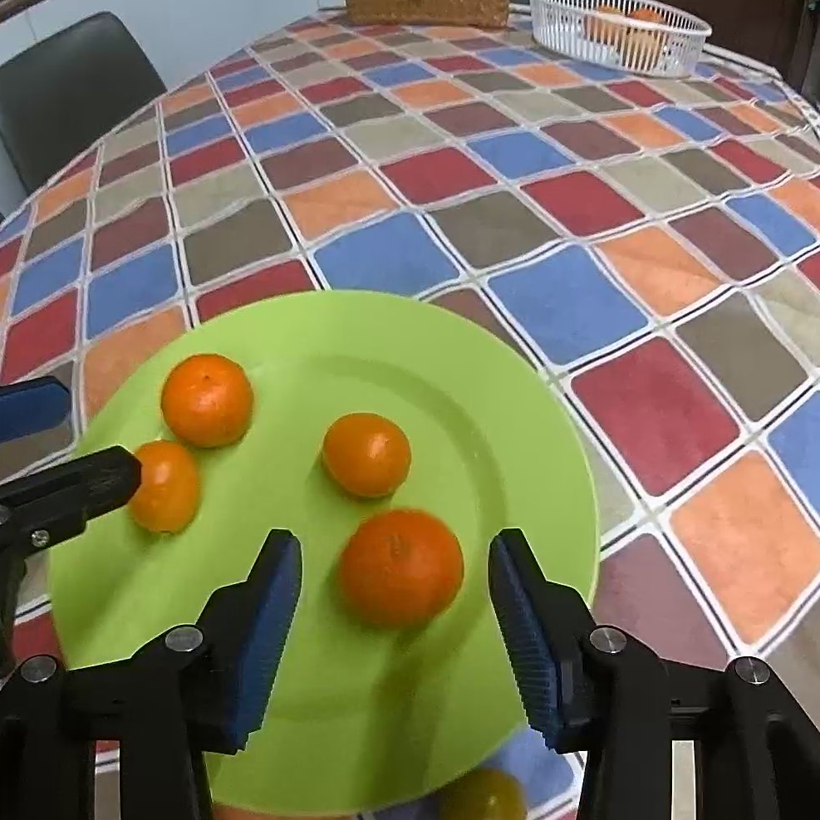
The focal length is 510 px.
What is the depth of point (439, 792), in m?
0.134
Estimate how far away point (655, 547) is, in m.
0.179
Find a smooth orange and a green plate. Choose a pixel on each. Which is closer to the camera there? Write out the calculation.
Smooth orange: pixel (204, 391), depth ~ 19.4 cm
Green plate: pixel (375, 718), depth ~ 14.3 cm
Comparison: 14.3 < 19.4
Closer to the camera: green plate
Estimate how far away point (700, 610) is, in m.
0.162
